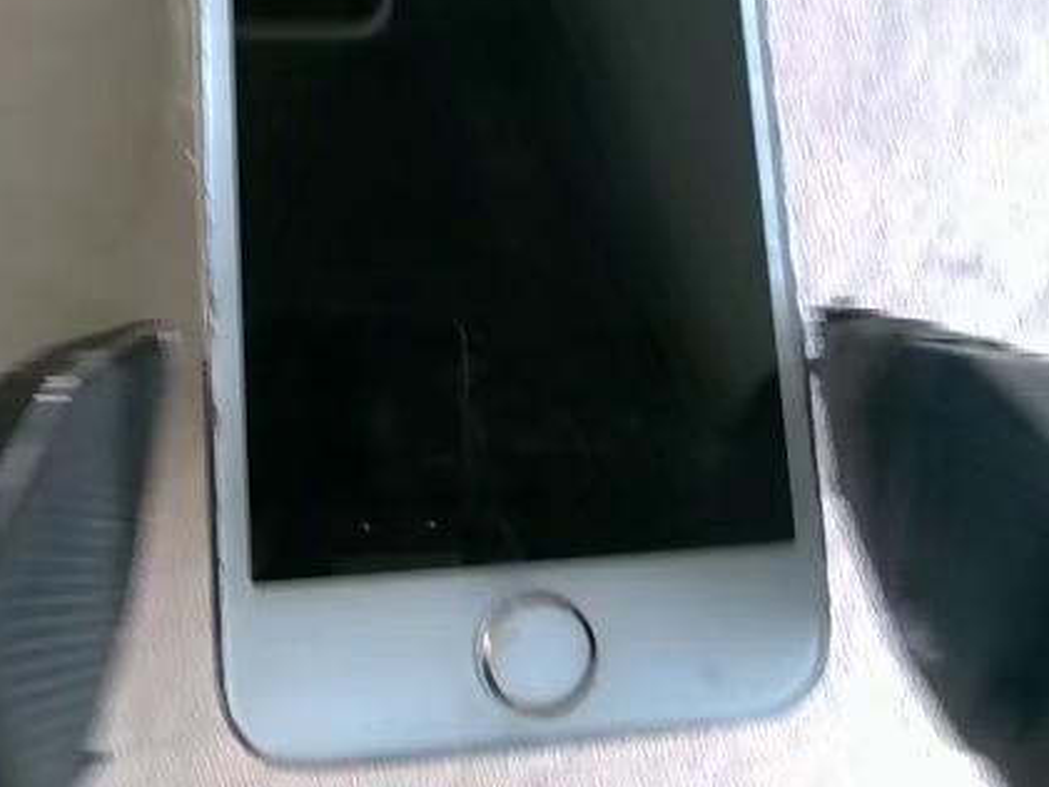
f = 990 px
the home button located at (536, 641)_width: 1 cm.
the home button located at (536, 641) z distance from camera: 9 cm.
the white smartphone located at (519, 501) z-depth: 9 cm.
